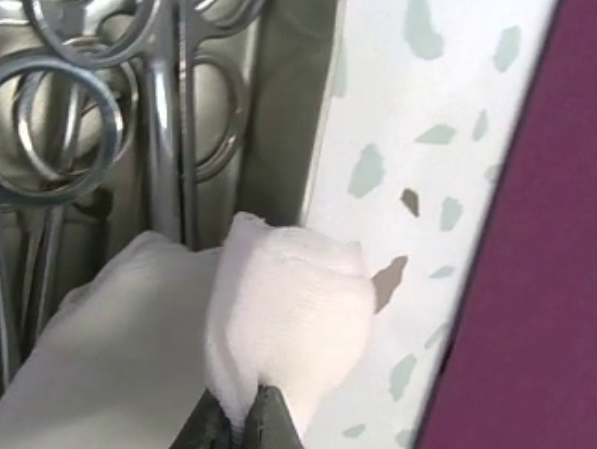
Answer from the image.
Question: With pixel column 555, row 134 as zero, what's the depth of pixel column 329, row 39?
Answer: Estimated -86 mm.

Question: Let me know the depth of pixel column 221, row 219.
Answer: Around 169 mm.

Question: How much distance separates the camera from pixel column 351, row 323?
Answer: Roughly 143 mm from the viewpoint.

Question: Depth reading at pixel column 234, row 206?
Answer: I'd say 169 mm.

